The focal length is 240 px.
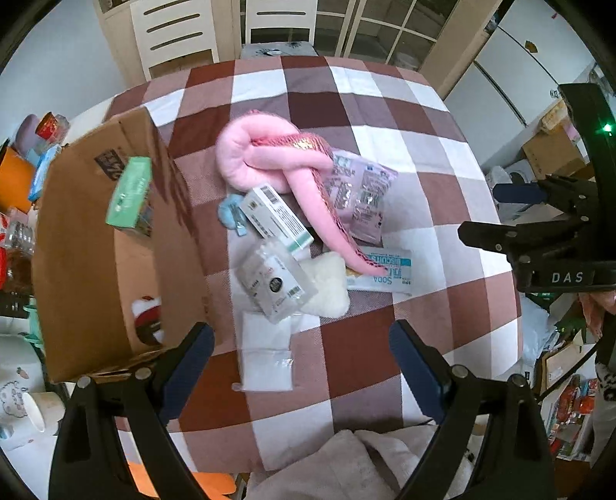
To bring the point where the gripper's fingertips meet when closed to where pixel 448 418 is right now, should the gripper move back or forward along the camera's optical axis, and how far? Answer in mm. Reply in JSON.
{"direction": "back", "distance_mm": 84}

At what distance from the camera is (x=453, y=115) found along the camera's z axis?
1141 mm

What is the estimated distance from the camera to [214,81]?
35.8 cm

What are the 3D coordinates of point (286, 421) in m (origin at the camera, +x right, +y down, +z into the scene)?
(-0.020, 0.210, 0.250)

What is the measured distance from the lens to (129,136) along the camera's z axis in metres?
0.168

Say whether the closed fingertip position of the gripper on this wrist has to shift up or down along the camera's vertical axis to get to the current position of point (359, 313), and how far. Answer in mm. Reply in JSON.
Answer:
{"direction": "down", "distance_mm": 37}

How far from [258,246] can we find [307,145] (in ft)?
0.392

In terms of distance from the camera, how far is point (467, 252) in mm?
334

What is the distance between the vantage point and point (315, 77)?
15.12 inches

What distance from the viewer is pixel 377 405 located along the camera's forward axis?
0.871ft

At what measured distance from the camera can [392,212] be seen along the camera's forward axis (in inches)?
13.00

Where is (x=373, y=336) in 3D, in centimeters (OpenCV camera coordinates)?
(9.3, 10.3, 28.7)

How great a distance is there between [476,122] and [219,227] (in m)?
1.572

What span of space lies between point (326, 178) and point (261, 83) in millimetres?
282

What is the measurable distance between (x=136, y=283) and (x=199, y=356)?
0.805 ft

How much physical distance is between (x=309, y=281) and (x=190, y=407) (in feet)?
0.756

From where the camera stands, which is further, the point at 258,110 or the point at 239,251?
the point at 258,110

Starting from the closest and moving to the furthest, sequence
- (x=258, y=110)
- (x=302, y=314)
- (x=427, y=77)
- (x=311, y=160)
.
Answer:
(x=311, y=160), (x=302, y=314), (x=258, y=110), (x=427, y=77)

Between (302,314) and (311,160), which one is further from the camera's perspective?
(302,314)

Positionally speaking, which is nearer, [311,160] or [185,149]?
[311,160]

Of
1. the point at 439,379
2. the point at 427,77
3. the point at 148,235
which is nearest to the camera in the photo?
the point at 439,379

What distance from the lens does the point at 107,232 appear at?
9.89 inches

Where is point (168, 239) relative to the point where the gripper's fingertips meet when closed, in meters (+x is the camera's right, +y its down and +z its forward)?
(-0.102, -0.048, 0.030)

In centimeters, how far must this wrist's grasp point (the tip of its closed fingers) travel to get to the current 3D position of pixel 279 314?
11.3

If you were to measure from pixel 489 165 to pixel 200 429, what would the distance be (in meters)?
1.721

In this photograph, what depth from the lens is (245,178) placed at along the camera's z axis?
0.259 metres

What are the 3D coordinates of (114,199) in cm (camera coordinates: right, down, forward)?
(-18.4, -5.7, 17.3)
